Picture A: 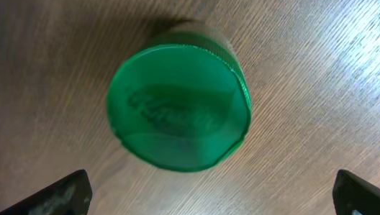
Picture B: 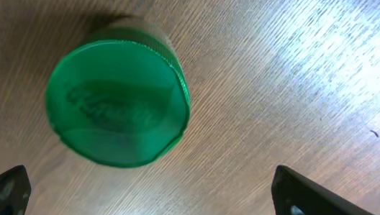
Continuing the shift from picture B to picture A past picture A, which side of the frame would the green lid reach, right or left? Right.
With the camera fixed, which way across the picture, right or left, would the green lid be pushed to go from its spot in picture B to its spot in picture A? Right.
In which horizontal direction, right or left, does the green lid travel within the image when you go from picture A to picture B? Left.
